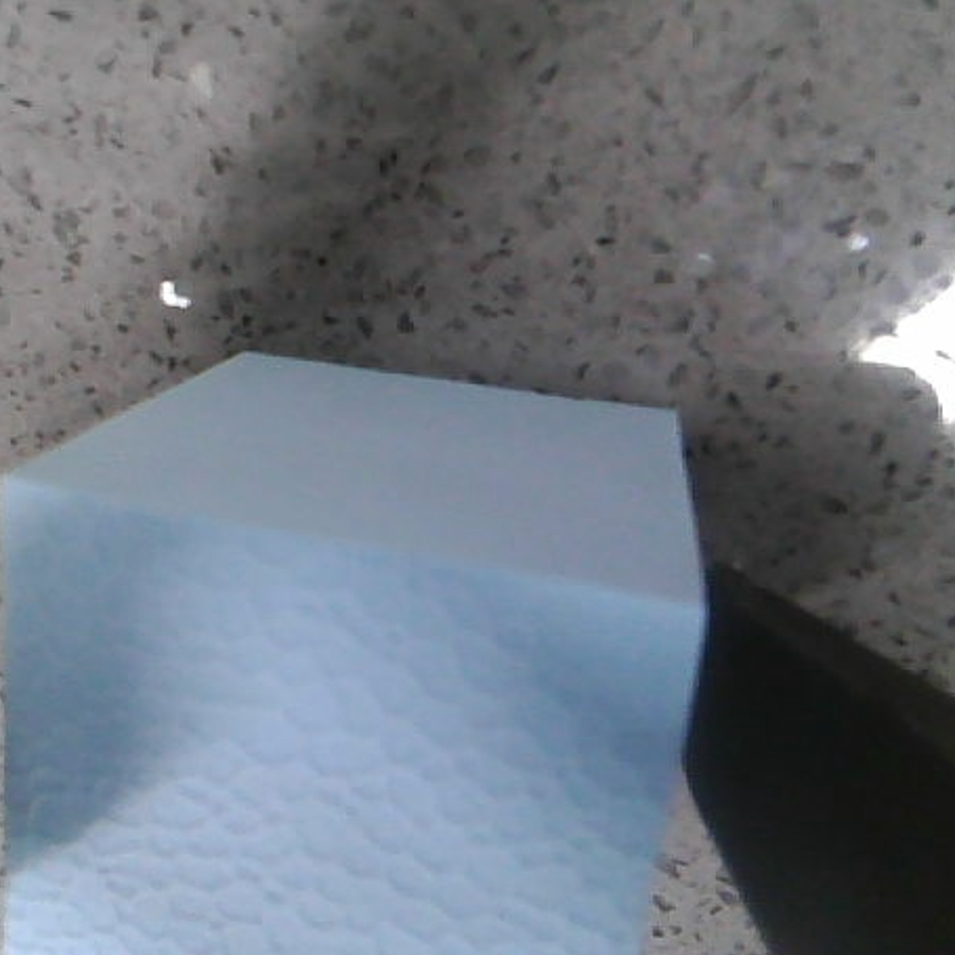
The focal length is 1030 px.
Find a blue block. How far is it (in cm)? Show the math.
Location: (355, 630)
Opposite edges: (5, 663), (695, 663)
Size in the image = 695 - 5 = 690 px
True size ≈ 6.0 cm
Depth = focal length · true size / size in the image = 1030 · 6.0 / 690 = 9.0 cm
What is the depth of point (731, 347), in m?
0.13
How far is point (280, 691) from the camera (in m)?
0.09
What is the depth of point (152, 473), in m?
0.10
